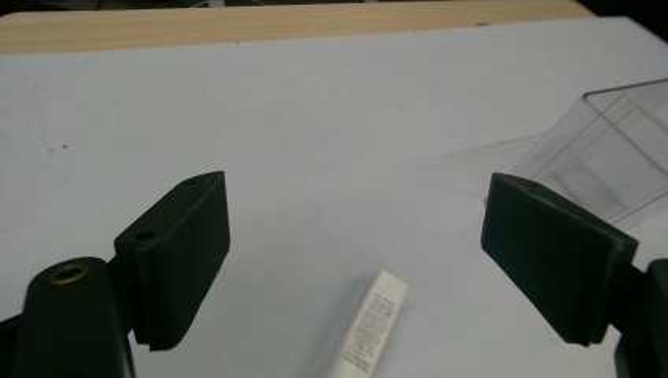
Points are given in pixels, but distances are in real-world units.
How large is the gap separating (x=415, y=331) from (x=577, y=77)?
373mm

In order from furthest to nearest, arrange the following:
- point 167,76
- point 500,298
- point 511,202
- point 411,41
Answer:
1. point 411,41
2. point 167,76
3. point 500,298
4. point 511,202

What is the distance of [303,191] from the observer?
0.771ft

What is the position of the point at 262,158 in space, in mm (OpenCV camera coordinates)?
(-51, -22, 244)

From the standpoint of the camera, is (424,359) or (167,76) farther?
(167,76)

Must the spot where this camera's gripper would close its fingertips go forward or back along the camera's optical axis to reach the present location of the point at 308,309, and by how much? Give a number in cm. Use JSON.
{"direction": "forward", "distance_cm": 7.9}

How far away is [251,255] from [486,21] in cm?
44.7

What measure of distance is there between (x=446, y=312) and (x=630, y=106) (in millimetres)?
176

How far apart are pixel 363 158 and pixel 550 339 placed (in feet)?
0.552

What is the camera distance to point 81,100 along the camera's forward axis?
9.66 inches

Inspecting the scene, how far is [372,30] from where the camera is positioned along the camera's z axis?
391 millimetres

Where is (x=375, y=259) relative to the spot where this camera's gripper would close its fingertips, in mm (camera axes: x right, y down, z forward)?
(16, 42, 104)

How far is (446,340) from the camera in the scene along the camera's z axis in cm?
19.4

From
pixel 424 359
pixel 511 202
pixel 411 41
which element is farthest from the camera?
pixel 411 41

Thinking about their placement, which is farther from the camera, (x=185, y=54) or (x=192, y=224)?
(x=185, y=54)

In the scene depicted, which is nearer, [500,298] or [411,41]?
[500,298]

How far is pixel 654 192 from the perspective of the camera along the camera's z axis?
0.165 m

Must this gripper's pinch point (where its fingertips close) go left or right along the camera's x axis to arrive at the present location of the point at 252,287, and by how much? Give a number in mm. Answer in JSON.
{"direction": "left", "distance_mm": 56}

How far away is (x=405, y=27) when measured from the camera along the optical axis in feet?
1.340

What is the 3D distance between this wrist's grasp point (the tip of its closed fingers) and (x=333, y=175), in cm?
13.7

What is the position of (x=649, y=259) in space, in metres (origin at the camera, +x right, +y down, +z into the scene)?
(0.239, 0.053, 0.257)

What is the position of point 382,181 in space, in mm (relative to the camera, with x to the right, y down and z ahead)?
(35, -5, 252)

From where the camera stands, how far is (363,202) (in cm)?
23.9

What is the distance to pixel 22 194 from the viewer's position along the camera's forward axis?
7.80 inches

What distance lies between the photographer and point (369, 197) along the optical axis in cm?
24.2

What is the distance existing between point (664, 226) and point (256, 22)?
0.422m

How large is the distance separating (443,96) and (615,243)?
0.280 metres
